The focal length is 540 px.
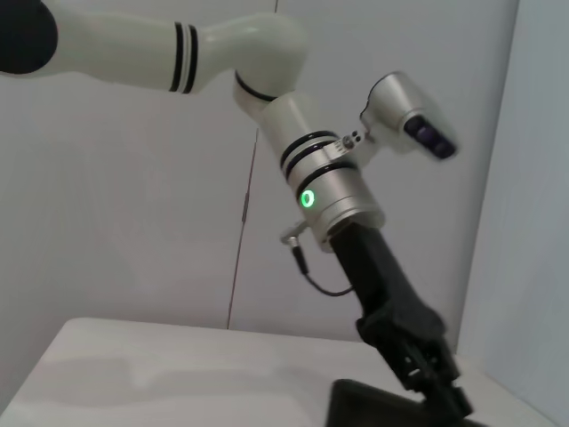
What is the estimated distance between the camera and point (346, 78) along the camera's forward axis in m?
0.790

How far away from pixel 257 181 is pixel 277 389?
0.975ft

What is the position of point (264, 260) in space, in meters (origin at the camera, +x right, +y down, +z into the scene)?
(-0.039, 0.067, 0.806)

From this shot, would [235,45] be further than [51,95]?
No

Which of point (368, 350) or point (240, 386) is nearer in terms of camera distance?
point (240, 386)

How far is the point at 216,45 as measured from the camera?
458 mm

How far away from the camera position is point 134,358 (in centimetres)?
64.4

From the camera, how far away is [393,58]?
79.9 centimetres

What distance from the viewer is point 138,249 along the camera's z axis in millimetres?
764

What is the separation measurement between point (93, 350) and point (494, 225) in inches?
23.38

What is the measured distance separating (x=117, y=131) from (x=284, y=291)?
1.094 feet

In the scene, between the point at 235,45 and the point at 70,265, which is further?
the point at 70,265

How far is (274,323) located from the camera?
2.706ft

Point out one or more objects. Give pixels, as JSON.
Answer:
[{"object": "case", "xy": [360, 405]}]

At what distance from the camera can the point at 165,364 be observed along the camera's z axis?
25.46 inches

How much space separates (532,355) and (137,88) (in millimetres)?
636

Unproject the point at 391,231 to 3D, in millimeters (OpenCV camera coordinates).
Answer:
(158, 26, 842)

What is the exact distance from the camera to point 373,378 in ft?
2.353
